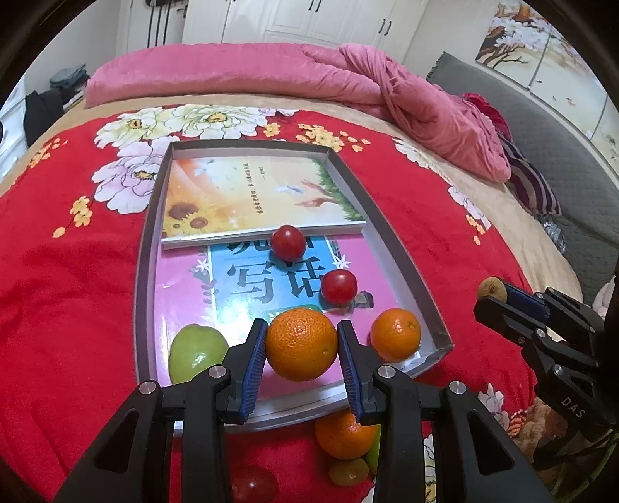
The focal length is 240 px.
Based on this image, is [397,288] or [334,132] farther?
[334,132]

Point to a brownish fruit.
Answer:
[348,473]

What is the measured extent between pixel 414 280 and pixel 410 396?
161 millimetres

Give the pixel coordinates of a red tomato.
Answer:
[253, 484]

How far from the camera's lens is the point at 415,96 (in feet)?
1.52

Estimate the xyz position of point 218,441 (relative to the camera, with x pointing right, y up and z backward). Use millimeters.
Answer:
(-23, -47, -48)

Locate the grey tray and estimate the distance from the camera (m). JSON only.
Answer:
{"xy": [146, 247], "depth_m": 0.152}

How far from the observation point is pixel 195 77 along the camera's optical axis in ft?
1.36

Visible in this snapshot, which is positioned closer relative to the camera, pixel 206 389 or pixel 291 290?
pixel 206 389

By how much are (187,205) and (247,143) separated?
5.06 inches

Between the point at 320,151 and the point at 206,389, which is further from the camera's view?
the point at 320,151

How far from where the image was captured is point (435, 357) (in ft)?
0.52

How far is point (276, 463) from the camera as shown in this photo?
116mm

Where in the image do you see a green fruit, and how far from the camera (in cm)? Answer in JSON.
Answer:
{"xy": [197, 352], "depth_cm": 11.2}

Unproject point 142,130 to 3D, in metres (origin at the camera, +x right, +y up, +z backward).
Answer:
(-0.254, 0.210, -0.264)

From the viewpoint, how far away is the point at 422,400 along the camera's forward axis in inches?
2.54

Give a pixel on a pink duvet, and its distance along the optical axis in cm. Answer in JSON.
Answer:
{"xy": [270, 74], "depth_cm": 47.6}

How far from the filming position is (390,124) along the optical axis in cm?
60.8

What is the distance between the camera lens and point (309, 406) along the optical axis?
0.14 metres

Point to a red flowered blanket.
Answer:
[66, 271]

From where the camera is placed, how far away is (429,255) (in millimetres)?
273

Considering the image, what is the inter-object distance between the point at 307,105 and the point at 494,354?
645mm

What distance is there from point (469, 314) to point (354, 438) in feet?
0.67
